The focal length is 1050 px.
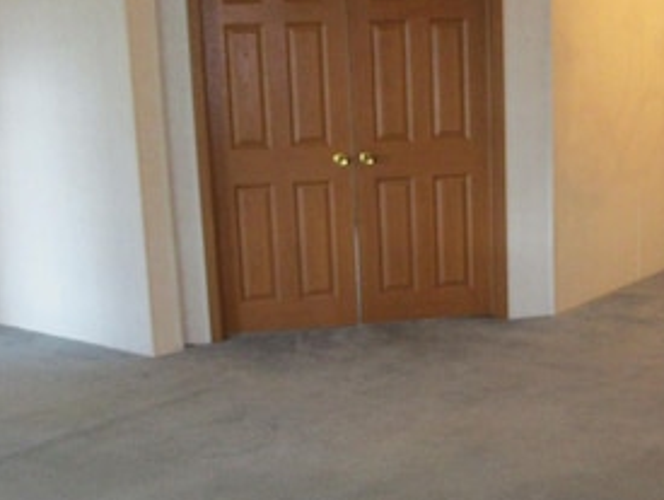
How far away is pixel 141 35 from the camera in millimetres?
4987

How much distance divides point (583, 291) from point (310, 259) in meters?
1.62

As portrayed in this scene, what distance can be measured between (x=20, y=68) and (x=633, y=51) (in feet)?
11.3

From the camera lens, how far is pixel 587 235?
5905 millimetres

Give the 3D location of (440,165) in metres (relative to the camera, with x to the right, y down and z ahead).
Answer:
(0.58, -0.45, 5.53)

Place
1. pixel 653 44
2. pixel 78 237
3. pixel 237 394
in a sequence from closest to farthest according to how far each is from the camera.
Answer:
1. pixel 237 394
2. pixel 78 237
3. pixel 653 44

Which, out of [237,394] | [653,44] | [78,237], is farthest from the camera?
[653,44]

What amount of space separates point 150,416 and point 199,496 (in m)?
0.88

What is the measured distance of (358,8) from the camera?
211 inches

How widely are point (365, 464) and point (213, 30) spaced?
99.1 inches

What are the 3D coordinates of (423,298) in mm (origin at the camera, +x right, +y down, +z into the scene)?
(502, 263, 5653)

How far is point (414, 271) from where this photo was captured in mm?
5624

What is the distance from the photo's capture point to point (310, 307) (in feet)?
18.3

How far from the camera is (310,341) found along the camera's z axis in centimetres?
533

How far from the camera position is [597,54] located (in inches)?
227

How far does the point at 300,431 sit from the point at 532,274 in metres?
2.05

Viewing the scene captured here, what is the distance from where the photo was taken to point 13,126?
5558mm

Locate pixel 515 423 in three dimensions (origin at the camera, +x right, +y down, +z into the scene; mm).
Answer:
(720, 682, 4027)

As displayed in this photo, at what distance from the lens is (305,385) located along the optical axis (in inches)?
182

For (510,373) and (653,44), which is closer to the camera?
(510,373)

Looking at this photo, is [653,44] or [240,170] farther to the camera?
[653,44]

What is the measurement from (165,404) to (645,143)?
11.7ft

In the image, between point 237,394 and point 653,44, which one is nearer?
point 237,394
